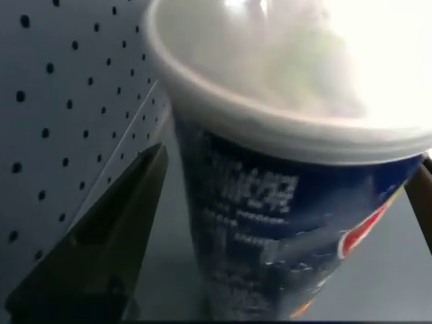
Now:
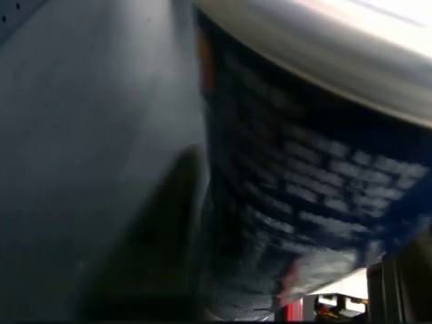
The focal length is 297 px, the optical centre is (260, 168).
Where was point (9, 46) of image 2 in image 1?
[157, 140]
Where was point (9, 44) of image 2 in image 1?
[156, 138]
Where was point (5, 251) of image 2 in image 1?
out of view
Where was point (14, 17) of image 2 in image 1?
[160, 113]
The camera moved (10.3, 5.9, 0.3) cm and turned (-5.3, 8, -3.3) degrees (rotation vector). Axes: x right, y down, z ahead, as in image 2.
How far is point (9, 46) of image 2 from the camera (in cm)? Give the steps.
Same point in image 1: (157, 140)
Lens distortion: small
Corrected for the turn = (157, 140) rotated by (5.3, -8, 3.3) degrees = (109, 102)
Parallax in x = 109 - 9 = 100 px
Pixels from centre = 109 - 260 = -151 px
Depth = (focal length · move right - pixels from centre · move ahead) / parallax = (297 · 10.3 - (-151) · 0.3) / 100 = (3059.1 - (-45.3)) / 100 = 3104.4 / 100 = 31.0 cm
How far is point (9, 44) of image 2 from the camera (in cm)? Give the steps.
Same point in image 1: (156, 138)
Lens distortion: small
Corrected for the turn = (156, 138) rotated by (5.3, -8, 3.3) degrees = (108, 99)
Parallax in x = 108 - 9 = 99 px
Pixels from centre = 108 - 260 = -152 px
Depth = (focal length · move right - pixels from centre · move ahead) / parallax = (297 · 10.3 - (-152) · 0.3) / 99 = (3059.1 - (-45.6)) / 99 = 3104.7 / 99 = 31.4 cm
